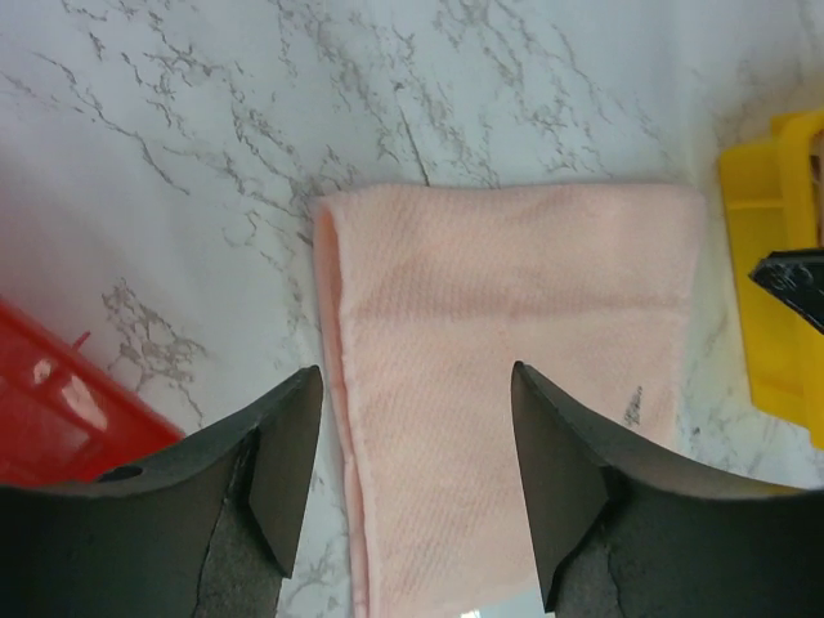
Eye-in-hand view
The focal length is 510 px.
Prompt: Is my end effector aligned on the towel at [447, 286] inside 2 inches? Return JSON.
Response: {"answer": false}

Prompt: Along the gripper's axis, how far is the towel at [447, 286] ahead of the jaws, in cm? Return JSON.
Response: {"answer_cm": 10.7}

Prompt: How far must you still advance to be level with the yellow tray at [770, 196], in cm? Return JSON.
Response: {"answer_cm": 18.8}

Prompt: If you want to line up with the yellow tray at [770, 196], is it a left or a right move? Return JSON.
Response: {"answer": "right"}

